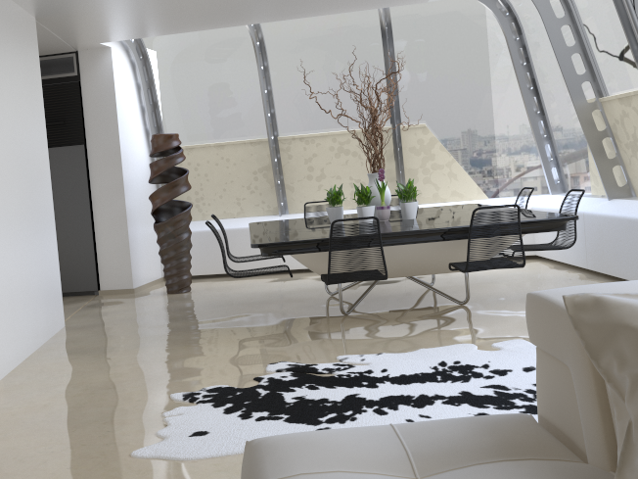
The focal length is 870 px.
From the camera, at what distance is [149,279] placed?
35.1 ft

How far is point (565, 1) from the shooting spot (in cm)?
861

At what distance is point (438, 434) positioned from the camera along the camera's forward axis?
2.53m

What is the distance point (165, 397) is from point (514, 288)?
4210mm

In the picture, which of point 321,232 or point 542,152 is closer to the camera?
point 321,232

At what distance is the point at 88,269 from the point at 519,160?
17.7 feet

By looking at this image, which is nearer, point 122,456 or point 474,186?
point 122,456

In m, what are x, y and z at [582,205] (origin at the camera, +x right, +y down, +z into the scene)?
(2.72, -0.36, 9.12)

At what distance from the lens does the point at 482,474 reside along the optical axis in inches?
86.5

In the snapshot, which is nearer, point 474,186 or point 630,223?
point 630,223

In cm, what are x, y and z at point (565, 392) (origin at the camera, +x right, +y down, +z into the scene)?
(69, 43, 249)

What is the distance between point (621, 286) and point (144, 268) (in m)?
8.52

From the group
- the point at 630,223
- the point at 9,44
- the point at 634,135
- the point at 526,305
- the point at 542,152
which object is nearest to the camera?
the point at 526,305

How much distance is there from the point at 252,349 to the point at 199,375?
0.79 meters

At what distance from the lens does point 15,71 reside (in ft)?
23.0

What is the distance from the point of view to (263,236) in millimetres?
7149

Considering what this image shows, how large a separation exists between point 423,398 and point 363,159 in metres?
6.48

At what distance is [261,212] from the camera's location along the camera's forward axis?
1134 centimetres

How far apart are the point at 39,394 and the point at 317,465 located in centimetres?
362

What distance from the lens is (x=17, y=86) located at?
7040mm

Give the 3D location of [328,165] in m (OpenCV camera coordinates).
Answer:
(0.11, -0.94, 10.98)

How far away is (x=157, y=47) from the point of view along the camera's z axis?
10.7 m

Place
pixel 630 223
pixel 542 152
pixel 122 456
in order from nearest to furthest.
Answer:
1. pixel 122 456
2. pixel 630 223
3. pixel 542 152
